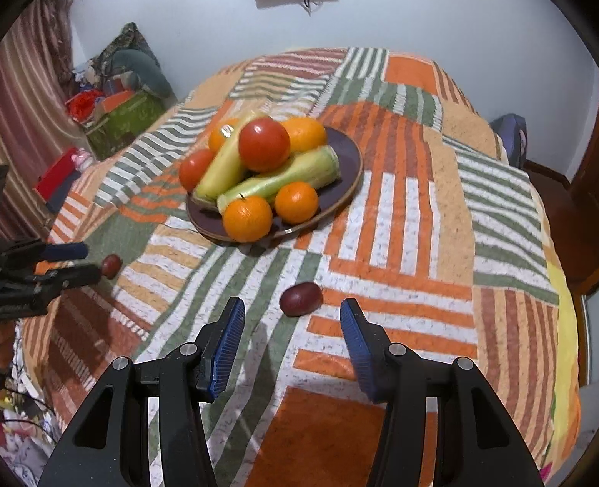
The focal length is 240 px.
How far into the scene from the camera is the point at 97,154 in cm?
113.2

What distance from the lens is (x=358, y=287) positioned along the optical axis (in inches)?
6.37

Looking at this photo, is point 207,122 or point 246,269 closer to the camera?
point 246,269

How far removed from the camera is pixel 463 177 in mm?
213

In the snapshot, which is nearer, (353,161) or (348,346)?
(348,346)

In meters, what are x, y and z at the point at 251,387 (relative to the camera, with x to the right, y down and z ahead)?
(-0.029, 0.087, 0.123)

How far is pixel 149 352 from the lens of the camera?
13.6cm

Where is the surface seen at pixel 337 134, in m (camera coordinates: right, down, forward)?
(0.045, -0.127, 0.256)

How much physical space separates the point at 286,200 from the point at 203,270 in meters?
0.089

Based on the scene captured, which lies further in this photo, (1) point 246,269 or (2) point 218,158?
(2) point 218,158

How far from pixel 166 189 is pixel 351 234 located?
0.258 metres

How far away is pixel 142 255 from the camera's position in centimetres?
21.1

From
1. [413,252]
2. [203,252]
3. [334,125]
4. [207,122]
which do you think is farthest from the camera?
[207,122]

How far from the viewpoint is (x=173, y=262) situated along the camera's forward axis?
0.197 metres

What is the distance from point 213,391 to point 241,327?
0.049m

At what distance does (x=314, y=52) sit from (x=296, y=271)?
1.901ft

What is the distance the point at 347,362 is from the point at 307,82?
49.0 centimetres

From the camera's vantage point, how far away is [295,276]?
171 millimetres

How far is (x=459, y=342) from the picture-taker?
0.119 m

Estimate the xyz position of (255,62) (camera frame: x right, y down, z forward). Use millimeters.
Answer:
(-100, -433, 442)

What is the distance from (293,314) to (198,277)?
0.292ft

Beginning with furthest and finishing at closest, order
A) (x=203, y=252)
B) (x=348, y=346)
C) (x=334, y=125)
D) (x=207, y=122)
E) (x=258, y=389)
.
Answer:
(x=207, y=122) > (x=334, y=125) > (x=203, y=252) > (x=258, y=389) > (x=348, y=346)

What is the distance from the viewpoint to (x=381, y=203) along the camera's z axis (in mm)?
201
